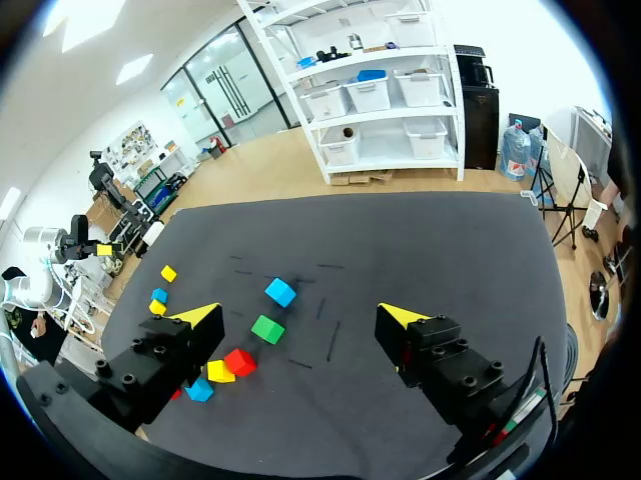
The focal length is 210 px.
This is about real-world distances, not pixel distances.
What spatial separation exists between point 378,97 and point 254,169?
78.46 inches

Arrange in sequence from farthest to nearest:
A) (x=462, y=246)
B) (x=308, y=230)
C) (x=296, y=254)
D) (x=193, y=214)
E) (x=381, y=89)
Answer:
(x=381, y=89) → (x=193, y=214) → (x=308, y=230) → (x=296, y=254) → (x=462, y=246)

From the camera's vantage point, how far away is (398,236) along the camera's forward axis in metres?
0.326

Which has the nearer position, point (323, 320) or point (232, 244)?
point (323, 320)

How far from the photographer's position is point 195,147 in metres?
4.308

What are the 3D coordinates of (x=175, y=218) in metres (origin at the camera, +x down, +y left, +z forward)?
(-0.059, 0.541, 0.754)

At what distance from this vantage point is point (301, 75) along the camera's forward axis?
1.135m

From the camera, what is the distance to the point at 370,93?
1081mm

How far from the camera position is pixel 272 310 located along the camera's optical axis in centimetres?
32.0

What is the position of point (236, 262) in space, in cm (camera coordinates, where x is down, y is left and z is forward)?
(6.3, 14.9, 43.1)

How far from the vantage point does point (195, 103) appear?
3.517 meters

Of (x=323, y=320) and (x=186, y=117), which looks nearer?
(x=323, y=320)

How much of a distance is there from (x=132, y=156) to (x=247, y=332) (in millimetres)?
4818

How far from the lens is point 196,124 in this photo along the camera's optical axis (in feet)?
13.035

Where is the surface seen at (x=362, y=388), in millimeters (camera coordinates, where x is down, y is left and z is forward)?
(185, -65, 195)

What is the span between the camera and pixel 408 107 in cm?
107.0

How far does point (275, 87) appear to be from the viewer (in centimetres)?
287.8

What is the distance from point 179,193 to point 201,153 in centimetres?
133.3

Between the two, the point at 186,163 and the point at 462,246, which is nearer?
the point at 462,246

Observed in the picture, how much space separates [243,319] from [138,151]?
4.841 meters

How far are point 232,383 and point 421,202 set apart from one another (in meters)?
0.446

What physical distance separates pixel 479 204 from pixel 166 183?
4.642 m

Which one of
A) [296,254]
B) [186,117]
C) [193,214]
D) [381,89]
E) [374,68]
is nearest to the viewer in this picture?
[296,254]
